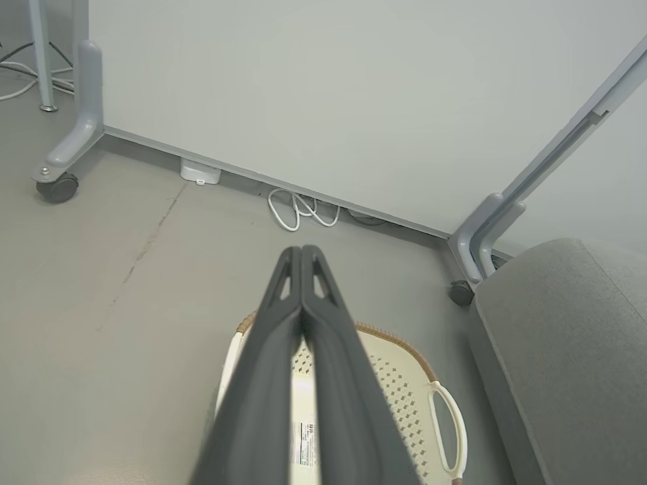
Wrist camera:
The distance between the lens and pixel column 130, row 70 is sixty-one centimetres.
The actual distance between pixel column 137, row 302 and pixel column 78, row 96 is close to forty-five centimetres.
The nearer to the camera, of pixel column 169, row 221 and pixel column 579, row 357, is pixel column 579, row 357.
Measured from the camera, pixel column 78, row 96 is sixty-two centimetres away.
Given pixel column 131, row 180 and pixel column 137, row 302, the farther one from the lens is pixel column 131, row 180.
Judging by eye, pixel column 644, row 22 is fifty-eight centimetres from the camera.
